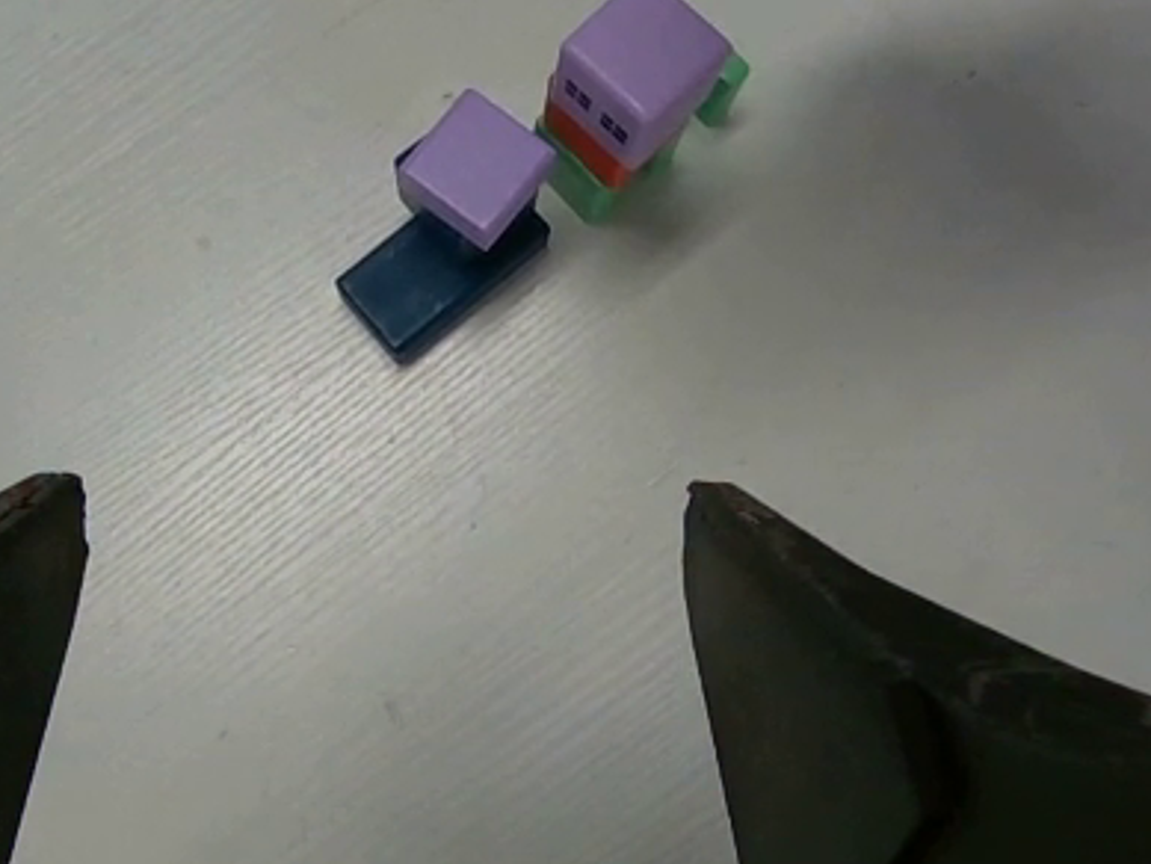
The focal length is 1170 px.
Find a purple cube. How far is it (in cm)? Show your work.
Pixel: (477, 170)
Edges: (436, 218), (516, 119)
Apparent span = √((516 - 436)² + (218 - 119)²) = 127 px
Actual span ≈ 3.3 cm
Depth = focal length · actual span / apparent span = 1170 · 3.3 / 127 = 30.4 cm
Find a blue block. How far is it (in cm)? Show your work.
Pixel: (424, 276)
Edges: (411, 221), (482, 304)
Apparent span = √((482 - 411)² + (304 - 221)²) = 109 px
Actual span ≈ 3.2 cm
Depth = focal length · actual span / apparent span = 1170 · 3.2 / 109 = 34.3 cm
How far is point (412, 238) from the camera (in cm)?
34.3
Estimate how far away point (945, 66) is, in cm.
36.6
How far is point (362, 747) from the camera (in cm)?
32.8
